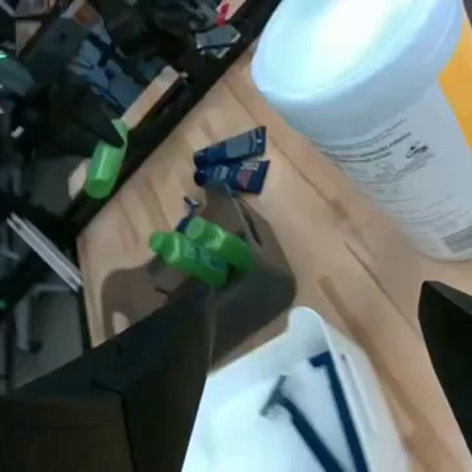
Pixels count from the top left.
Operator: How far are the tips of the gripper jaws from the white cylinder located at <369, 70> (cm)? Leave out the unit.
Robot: 11.7
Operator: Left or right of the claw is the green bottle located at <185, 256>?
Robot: left
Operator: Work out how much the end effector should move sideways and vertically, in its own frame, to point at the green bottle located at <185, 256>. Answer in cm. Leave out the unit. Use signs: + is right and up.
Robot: (-11.2, -11.6)
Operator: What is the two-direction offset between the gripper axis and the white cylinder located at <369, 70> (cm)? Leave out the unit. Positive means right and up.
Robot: (2.5, 5.7)
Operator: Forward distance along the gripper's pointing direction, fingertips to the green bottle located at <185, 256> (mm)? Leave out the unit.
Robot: 298
